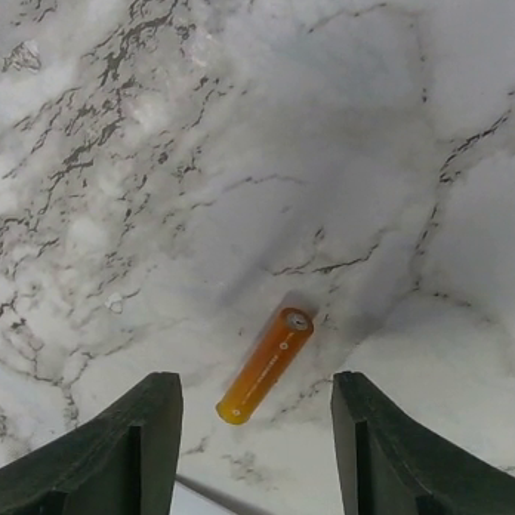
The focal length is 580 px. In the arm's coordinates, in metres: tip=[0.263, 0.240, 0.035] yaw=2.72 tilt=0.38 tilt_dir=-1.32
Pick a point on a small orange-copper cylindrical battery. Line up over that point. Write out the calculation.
Small orange-copper cylindrical battery: pixel (287, 333)
Going straight down, the gripper lands at: (270, 354)
Gap right in the image ≈ 0.004 m
Gap up in the image ≈ 0.007 m
Image right, in the arm's axes = (cos(yaw), sin(yaw)) = (cos(2.72), sin(2.72)) = (-0.912, 0.409)
Image up, in the arm's axes = (-sin(yaw), cos(yaw)) = (-0.409, -0.912)
Move = gap right × image right + gap up × image up = 0.004 × (-0.912, 0.409) + 0.007 × (-0.409, -0.912) = (-0.007, -0.005) m
New position = tip + move = (0.263, 0.240) + (-0.007, -0.005) = (0.256, 0.235) m
Length of the move = √((-0.007)² + (-0.005)²) = 0.009 m
Lined up before moving (within 0.02 m)? 0.009 < 0.02, so yes
